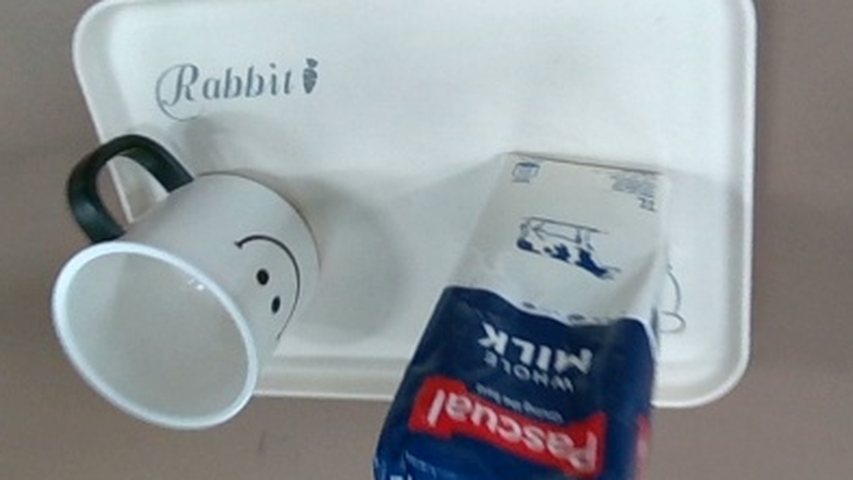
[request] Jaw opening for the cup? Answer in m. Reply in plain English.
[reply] About 0.090 meters, judging by the image.
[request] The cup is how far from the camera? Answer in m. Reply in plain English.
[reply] It's roughly 0.399 meters from the lens.
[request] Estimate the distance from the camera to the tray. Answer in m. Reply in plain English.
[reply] About 0.378 meters from the camera.
